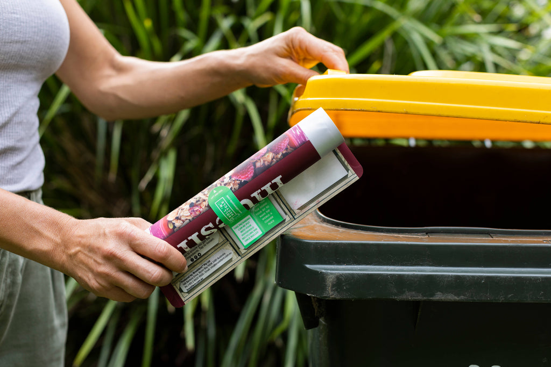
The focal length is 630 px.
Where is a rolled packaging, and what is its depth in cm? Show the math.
Pixel: (250, 184)
Opposite edges: (161, 288), (333, 123)
Size in pixels = sqrt((333 - 161)^2 + (288 - 123)^2) = 238 px
True size: about 25.0 cm
Depth = focal length * true size / size in pixels = 630 * 25.0 / 238 = 66.2 cm
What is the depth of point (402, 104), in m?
0.713
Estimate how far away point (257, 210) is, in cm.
67.5
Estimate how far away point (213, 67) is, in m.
0.944
